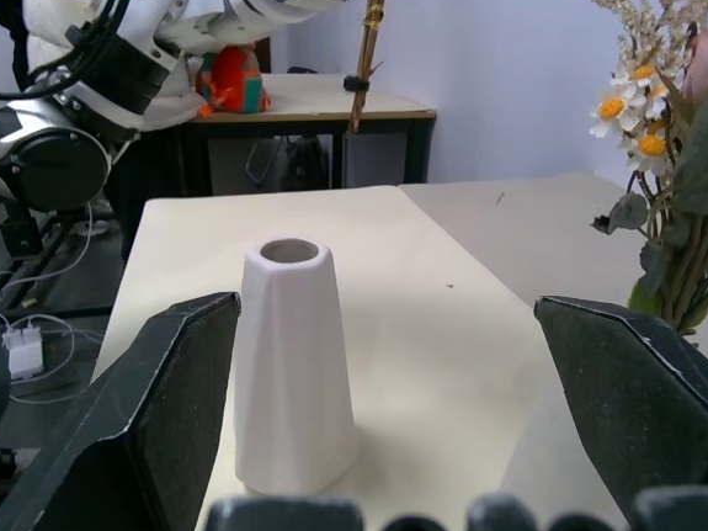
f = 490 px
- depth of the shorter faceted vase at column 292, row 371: 24.9 centimetres
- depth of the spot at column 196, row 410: 7.5 centimetres
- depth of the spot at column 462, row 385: 37.9 centimetres
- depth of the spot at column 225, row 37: 34.8 centimetres
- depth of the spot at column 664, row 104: 16.8 centimetres
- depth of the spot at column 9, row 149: 30.2 centimetres
